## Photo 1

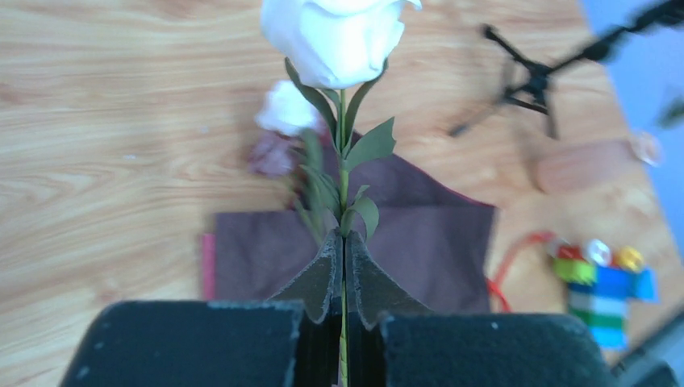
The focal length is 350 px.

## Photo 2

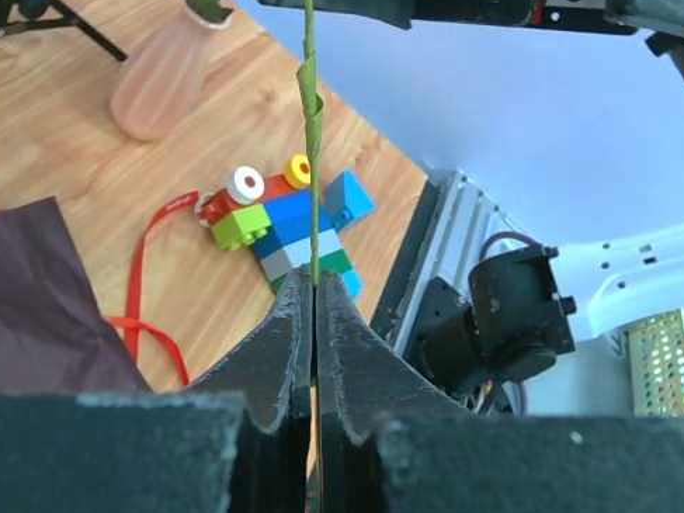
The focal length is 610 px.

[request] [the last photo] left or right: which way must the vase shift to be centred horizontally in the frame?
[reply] right
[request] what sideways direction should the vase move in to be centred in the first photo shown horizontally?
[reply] left
